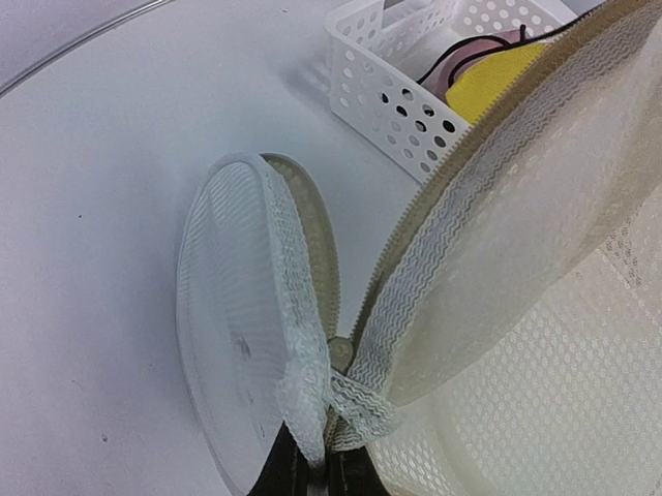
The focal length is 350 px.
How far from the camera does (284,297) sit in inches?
2.93

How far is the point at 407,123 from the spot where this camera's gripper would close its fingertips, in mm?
175

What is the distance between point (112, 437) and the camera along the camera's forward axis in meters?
0.172

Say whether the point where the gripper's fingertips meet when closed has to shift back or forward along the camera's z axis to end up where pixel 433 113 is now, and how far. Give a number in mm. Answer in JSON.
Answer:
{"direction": "forward", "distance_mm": 88}

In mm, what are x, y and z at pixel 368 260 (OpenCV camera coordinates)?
(29, 12, 224)

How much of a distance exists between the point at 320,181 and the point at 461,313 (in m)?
0.174

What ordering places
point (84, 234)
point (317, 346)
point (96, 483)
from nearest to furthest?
1. point (317, 346)
2. point (96, 483)
3. point (84, 234)

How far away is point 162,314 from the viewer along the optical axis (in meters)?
0.202

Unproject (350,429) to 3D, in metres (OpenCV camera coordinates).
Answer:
(0.006, 0.041, 0.070)

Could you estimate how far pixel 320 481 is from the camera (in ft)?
0.206

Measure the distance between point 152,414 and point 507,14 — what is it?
0.433 metres

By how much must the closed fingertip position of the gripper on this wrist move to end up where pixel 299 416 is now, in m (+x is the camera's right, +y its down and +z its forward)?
(-0.004, -0.018, -0.029)

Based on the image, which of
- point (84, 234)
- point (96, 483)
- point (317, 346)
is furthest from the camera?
point (84, 234)

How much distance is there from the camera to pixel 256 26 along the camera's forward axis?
295 millimetres

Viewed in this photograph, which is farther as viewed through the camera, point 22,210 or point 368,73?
point 22,210

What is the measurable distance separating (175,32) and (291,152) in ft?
0.641

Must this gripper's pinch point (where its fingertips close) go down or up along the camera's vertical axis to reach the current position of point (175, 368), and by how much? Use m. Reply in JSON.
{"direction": "down", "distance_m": 0.023}

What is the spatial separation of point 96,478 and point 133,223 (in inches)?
7.00

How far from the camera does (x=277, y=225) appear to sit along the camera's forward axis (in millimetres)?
87

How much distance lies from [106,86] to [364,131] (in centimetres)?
23.9

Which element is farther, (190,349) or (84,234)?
(84,234)

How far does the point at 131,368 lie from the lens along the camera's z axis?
0.189 meters

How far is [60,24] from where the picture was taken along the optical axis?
28.0 cm

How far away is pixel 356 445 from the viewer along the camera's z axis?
6.9 cm

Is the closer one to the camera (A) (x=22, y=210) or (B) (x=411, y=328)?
(B) (x=411, y=328)

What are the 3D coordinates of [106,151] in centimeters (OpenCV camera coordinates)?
(-17.2, -7.2, 23.8)

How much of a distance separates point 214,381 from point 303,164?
0.154 m
